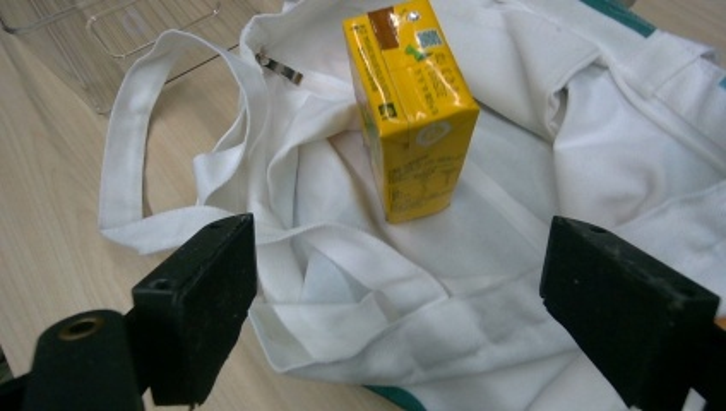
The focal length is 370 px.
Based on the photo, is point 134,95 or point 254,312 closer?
point 254,312

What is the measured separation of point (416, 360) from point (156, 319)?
0.127 m

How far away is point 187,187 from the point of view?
0.255 meters

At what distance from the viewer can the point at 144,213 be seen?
247mm

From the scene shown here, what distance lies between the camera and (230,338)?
3.20 inches

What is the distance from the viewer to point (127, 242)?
0.198 meters

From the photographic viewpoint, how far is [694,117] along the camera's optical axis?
0.627ft

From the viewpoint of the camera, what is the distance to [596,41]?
21.7 centimetres

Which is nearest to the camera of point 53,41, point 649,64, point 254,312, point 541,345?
point 541,345

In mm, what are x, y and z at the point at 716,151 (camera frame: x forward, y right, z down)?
(187, 179, -27)

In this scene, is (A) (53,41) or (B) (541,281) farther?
(A) (53,41)

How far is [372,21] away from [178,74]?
0.680 feet

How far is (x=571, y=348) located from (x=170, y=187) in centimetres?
25.1

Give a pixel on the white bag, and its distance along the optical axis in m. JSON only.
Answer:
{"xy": [529, 213], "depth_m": 0.237}

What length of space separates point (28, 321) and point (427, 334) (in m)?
0.233

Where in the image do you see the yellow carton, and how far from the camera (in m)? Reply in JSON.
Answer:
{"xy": [411, 110], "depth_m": 0.143}

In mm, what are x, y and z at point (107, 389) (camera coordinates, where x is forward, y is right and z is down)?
(47, -33, 23)

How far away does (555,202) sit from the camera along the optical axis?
0.787 ft

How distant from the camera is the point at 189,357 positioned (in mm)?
66
